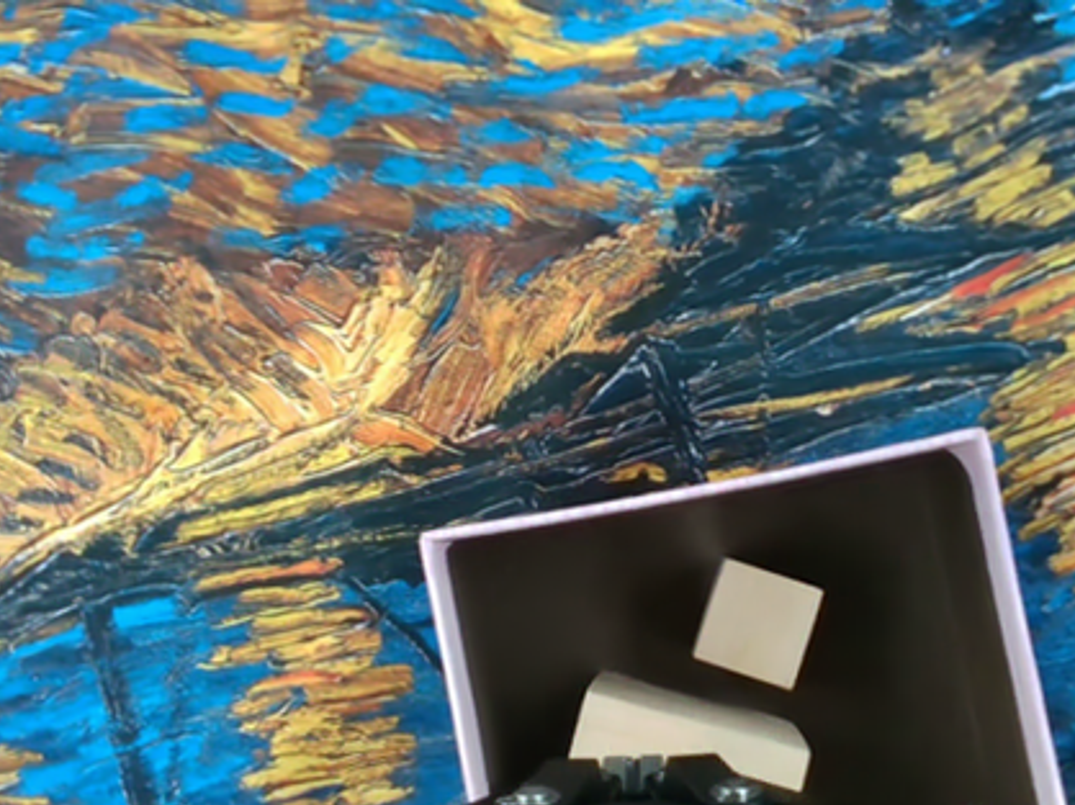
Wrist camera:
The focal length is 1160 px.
[INFO] range to the small cube at (762, 608): 334 mm
[INFO] the small cube at (762, 608) grip opening: 29 mm
[INFO] the larger tan wooden block at (641, 718) camera distance: 305 mm
